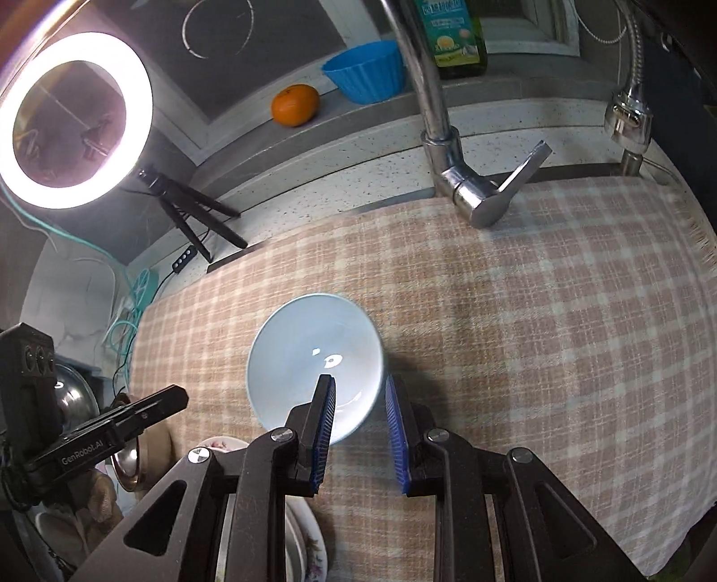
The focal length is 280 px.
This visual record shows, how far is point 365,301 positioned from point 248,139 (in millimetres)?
387

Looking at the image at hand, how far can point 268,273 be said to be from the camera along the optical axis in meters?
0.320

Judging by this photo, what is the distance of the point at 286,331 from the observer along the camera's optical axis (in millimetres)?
217

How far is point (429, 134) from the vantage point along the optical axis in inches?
7.93

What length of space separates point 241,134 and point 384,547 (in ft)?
2.094

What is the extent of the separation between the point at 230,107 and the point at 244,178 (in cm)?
16.3

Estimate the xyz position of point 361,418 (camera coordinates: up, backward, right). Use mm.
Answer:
(-65, -159, 1)

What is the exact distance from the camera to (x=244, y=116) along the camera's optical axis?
383 mm

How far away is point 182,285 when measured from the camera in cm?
45.9

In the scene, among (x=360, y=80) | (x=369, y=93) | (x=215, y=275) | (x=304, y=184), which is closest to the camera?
(x=360, y=80)

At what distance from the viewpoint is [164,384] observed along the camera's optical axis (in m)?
0.338

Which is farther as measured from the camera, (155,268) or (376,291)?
(155,268)

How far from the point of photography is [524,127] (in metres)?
0.288

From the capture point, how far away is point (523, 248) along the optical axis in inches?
8.39

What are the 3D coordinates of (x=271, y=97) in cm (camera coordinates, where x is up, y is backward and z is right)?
(37.2, -35.8, -15.4)

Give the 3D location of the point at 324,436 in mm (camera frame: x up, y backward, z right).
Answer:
(-42, -87, -12)

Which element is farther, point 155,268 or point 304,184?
point 155,268

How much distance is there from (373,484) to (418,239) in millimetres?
225

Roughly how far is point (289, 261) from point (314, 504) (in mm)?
260

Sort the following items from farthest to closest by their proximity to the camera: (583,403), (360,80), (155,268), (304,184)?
(155,268)
(304,184)
(360,80)
(583,403)

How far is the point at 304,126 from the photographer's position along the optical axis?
0.332m

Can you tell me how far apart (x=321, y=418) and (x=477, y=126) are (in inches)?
16.21
